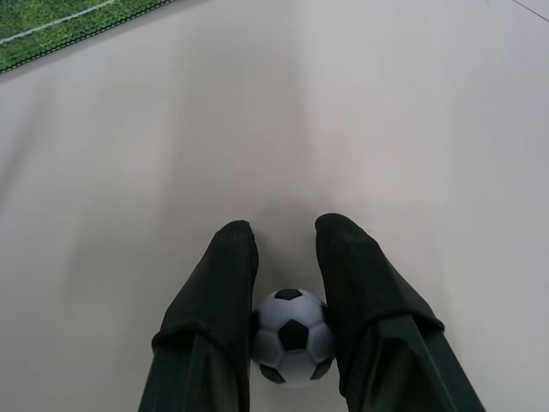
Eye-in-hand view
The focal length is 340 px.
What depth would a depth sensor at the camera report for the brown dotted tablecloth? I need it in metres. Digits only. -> Can't see any brown dotted tablecloth
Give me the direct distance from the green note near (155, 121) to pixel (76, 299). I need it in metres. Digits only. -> Not found
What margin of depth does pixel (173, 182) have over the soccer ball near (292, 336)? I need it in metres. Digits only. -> 0.041
